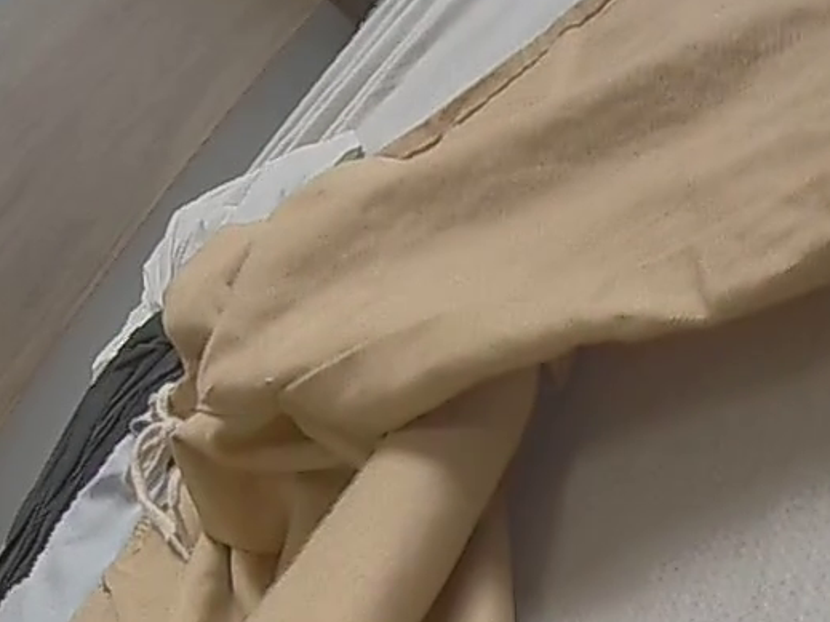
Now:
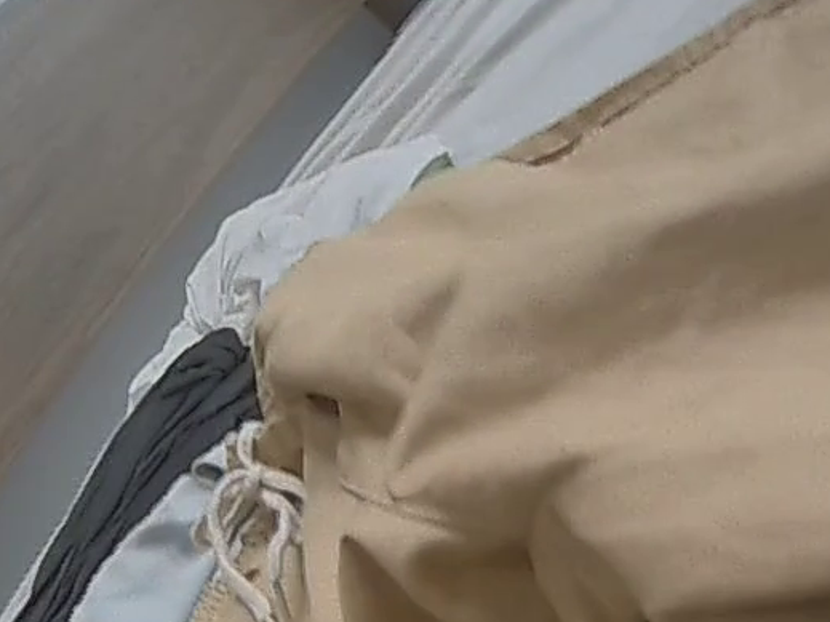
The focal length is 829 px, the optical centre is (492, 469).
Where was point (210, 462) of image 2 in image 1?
[142, 420]
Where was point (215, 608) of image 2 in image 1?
[139, 536]
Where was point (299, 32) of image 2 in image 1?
[265, 28]
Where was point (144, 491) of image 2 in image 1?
[97, 451]
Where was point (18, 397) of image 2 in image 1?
[0, 377]
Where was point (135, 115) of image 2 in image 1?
[108, 111]
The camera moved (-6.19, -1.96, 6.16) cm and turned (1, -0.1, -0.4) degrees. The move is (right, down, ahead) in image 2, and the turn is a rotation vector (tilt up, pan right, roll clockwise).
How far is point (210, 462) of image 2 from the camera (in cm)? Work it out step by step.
Match in image 1: (142, 420)
Lens distortion: too large to triangulate
Depth by eye: about 41.1 cm
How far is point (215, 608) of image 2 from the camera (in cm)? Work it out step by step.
Match in image 1: (139, 536)
Lens distortion: too large to triangulate
Depth by eye: about 34.5 cm
